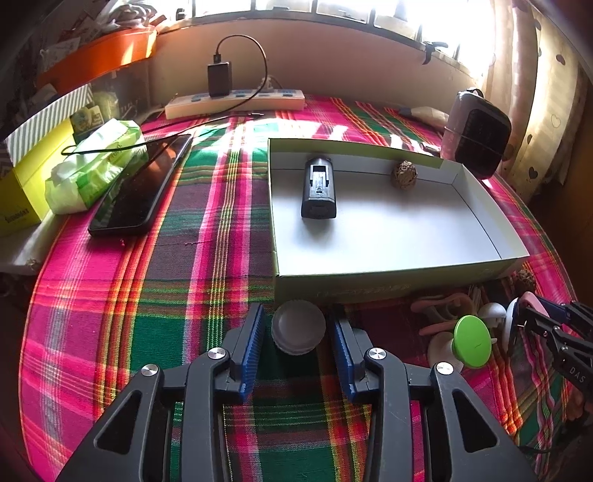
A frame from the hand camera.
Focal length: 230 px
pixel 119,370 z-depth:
9.3 cm
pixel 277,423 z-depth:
9.1 cm
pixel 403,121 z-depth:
40.5 cm
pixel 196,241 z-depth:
15.5 cm
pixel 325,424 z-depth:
9.2 cm
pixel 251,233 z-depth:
16.3 cm
